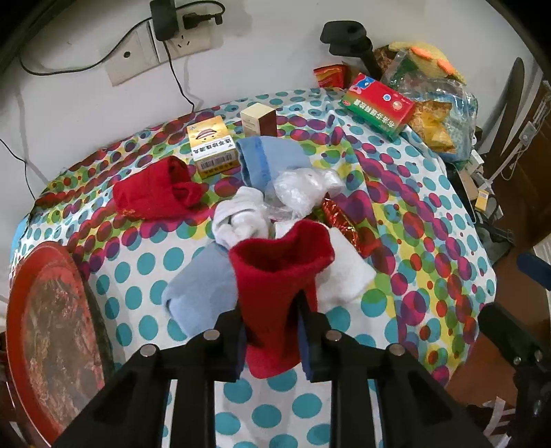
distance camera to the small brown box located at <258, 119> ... 19.6 centimetres.
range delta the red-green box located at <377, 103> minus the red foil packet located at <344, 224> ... 6.9 centimetres.
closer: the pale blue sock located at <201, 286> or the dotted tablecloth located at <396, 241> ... The pale blue sock.
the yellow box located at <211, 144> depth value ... 22.2 centimetres.
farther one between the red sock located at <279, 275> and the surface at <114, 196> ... The surface at <114, 196>.
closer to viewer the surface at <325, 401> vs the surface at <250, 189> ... The surface at <325, 401>.
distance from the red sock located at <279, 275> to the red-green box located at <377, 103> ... 31.8 centimetres.
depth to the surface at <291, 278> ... 8.4 centimetres.
